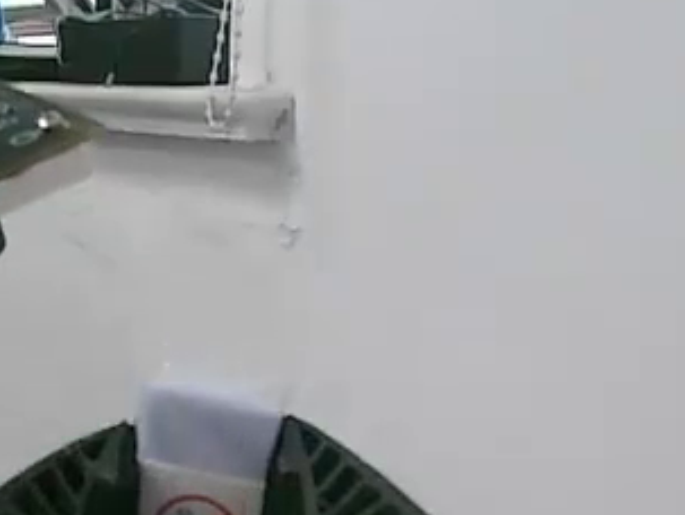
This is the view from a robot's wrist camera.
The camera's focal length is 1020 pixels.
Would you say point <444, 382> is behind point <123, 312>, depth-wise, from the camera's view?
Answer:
no
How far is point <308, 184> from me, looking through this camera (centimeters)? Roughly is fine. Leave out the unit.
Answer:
68
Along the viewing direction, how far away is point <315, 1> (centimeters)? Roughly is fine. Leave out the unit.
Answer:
65
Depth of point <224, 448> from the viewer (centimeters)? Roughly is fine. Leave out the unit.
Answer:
12
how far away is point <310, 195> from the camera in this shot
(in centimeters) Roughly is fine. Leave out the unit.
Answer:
68
